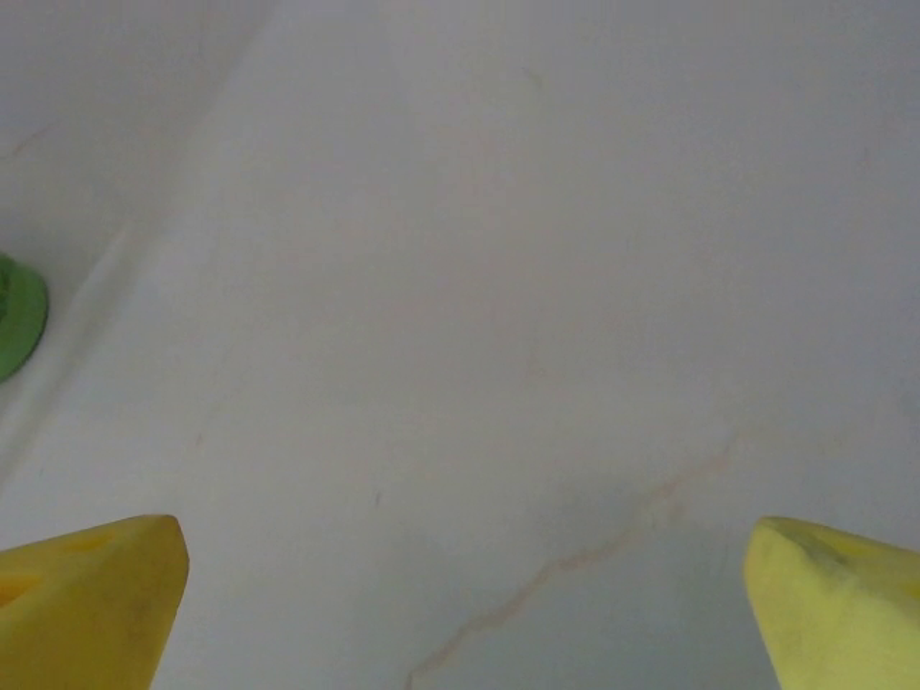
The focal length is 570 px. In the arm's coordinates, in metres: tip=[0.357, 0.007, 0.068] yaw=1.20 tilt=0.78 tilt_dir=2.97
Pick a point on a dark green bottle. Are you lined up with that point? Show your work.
Dark green bottle: at (23, 291)
Spot straight below the gripper: (503, 537)
Gap right in the picture ≈ -0.159 m
Gap up in the picture ≈ 0.075 m
Picture right, in the arm's axes = (cos(yaw), sin(yaw)) = (cos(1.20), sin(1.20)) = (0.362, 0.932)
Picture up, in the arm's axes = (-sin(yaw), cos(yaw)) = (-0.932, 0.362)
Move = gap right · picture right + gap up · picture up = -0.159 · (0.362, 0.932) + 0.075 · (-0.932, 0.362) = (-0.127, -0.121) m
Goal = tip + move = (0.357, 0.007) + (-0.127, -0.121) = (0.230, -0.114) m
Length of the move = √((-0.127)² + (-0.121)²) = 0.175 m
Lined up (within 0.02 m)? 0.175 ≥ 0.02, so no
